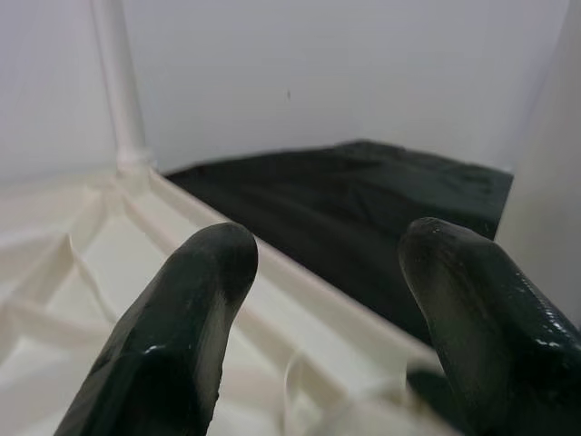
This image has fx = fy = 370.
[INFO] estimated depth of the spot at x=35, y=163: 38.8 cm
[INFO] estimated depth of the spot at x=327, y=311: 24.5 cm
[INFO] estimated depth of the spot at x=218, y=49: 47.7 cm
